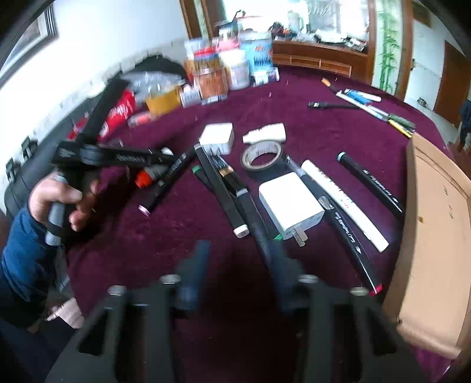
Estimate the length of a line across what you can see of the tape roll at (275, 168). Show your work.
Physical size ≈ 5.0 cm
Edge pixels: (243, 168), (284, 153)
Size in pixels = sqrt((284 - 243)^2 + (168 - 153)^2) = 44 px
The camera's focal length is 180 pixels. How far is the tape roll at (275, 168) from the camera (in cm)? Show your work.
Depth = focal length * physical size / size in pixels = 180 * 5.0 / 44 = 20.5 cm
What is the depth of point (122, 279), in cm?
16.1
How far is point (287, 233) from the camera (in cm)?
15.6
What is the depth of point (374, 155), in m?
0.222
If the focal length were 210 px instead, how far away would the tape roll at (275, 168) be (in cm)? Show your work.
Depth = focal length * physical size / size in pixels = 210 * 5.0 / 44 = 23.9 cm
